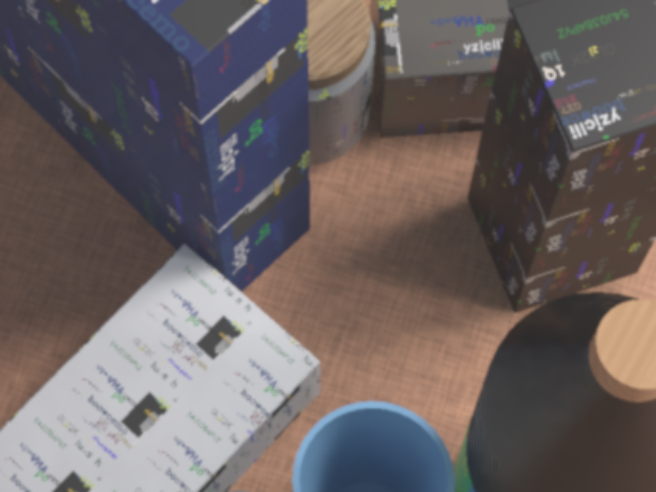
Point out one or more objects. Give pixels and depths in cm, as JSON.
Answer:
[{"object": "cup", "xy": [372, 486], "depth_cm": 83.9}]

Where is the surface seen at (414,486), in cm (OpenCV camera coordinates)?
(4.1, 11.5, 80.4)

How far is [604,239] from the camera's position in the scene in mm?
805

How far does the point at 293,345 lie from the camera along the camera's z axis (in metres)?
0.807

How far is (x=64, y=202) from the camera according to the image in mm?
895

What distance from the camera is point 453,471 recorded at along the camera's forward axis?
735 mm

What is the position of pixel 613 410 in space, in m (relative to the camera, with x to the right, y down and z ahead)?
(0.095, 0.055, 0.565)

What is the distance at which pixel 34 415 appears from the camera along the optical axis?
79.4 centimetres

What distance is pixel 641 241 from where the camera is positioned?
829mm

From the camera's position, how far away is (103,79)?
735 millimetres

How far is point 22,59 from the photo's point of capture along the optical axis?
841mm
